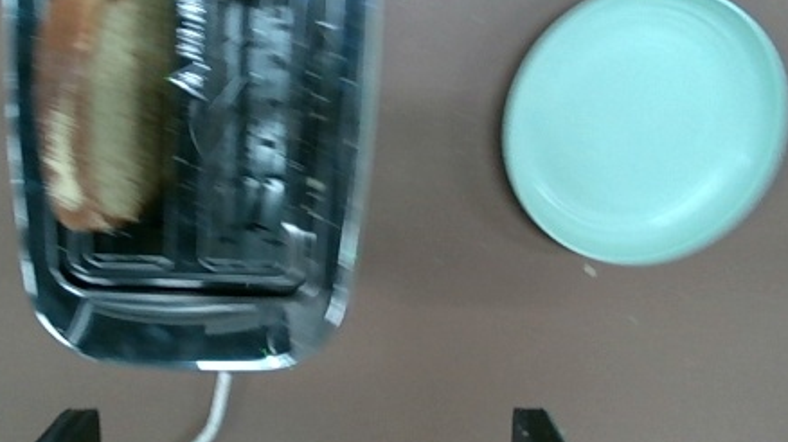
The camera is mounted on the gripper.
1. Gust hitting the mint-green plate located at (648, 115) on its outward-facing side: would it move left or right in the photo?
left
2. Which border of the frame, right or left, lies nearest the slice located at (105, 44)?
left
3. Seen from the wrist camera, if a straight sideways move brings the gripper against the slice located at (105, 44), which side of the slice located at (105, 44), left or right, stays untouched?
left
